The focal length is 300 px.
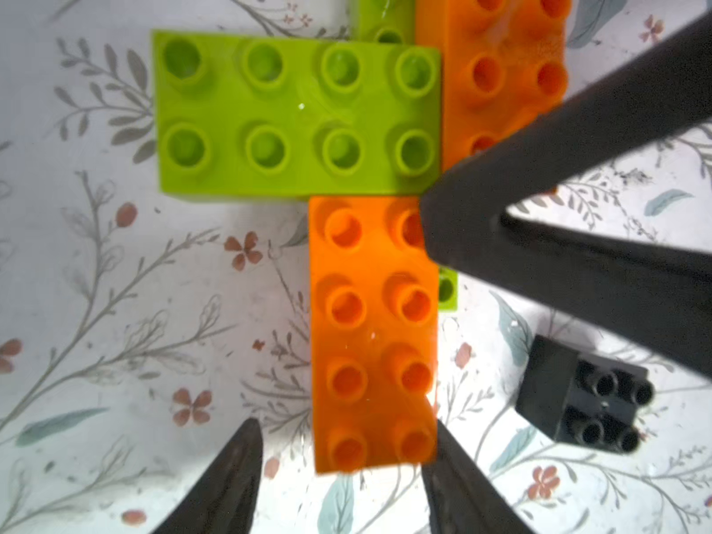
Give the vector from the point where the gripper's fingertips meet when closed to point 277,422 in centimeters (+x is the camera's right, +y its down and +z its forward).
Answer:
(-2.4, 0.2, 0.9)

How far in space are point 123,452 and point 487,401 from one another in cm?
13.0

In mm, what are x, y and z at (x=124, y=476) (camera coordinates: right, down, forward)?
(-78, 66, 98)

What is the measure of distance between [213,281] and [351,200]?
2.28 inches

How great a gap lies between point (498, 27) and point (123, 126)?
0.346ft

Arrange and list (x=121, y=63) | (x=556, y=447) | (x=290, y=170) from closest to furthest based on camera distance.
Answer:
1. (x=290, y=170)
2. (x=121, y=63)
3. (x=556, y=447)

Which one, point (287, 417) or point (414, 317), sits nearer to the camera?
point (414, 317)

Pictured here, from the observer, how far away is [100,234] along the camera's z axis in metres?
0.090

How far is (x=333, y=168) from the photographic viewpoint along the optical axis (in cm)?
6.4

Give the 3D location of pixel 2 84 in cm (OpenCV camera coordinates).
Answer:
(-10.4, -5.0, 8.3)

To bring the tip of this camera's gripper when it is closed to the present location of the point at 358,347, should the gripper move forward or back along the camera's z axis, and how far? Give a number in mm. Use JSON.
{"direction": "back", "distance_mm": 27}

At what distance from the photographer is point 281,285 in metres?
0.101

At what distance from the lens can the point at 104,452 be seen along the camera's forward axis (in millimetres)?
96

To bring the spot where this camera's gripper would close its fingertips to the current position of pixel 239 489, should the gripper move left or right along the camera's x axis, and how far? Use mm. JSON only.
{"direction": "left", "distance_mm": 26}

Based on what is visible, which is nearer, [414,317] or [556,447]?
[414,317]

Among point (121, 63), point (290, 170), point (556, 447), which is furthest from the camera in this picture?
point (556, 447)

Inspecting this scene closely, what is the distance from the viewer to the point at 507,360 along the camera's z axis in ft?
0.385

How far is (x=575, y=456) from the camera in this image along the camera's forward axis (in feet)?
0.420

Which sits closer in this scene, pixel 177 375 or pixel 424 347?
pixel 424 347

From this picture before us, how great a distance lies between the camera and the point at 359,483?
0.112 metres

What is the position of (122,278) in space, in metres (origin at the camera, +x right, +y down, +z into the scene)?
(-0.074, 0.003, 0.092)

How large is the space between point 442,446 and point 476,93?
81 millimetres

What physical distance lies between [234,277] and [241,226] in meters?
0.016

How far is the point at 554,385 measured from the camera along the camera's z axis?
108 millimetres

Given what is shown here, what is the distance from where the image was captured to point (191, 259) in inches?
3.75

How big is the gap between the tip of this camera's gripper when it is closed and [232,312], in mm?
52
